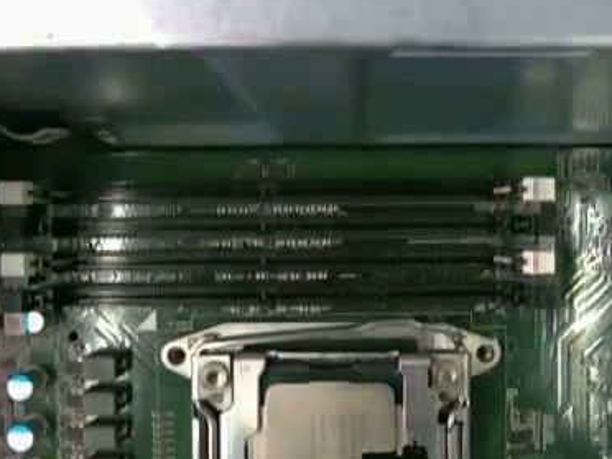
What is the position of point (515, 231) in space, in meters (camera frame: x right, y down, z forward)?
(0.061, 0.000, 0.186)

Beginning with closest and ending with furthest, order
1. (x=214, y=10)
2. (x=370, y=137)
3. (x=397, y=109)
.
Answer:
(x=214, y=10), (x=397, y=109), (x=370, y=137)

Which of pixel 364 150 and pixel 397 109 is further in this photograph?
pixel 364 150

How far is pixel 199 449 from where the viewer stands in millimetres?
198

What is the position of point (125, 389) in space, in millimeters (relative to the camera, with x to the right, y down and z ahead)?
(-55, 49, 204)

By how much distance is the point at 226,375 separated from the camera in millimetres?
195

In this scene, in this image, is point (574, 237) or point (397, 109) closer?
point (397, 109)

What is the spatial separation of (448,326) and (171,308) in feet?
0.275

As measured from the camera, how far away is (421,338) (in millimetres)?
195

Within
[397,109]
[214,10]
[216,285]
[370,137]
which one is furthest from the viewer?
[216,285]

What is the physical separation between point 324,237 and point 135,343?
0.217ft

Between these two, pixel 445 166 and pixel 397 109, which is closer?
pixel 397 109

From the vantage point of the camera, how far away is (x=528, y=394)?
0.196m

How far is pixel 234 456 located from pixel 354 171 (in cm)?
9.2

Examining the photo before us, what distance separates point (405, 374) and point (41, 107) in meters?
0.120

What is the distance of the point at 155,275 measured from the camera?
202 millimetres

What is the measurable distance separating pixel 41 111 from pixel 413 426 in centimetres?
13.2

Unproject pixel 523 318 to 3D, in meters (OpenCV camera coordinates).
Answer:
(0.067, 0.027, 0.196)

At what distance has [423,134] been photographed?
17.8 cm

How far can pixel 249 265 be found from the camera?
0.200 meters

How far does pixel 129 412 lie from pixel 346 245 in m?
0.083

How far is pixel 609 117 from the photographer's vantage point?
14.9 centimetres

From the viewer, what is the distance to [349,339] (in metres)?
0.197
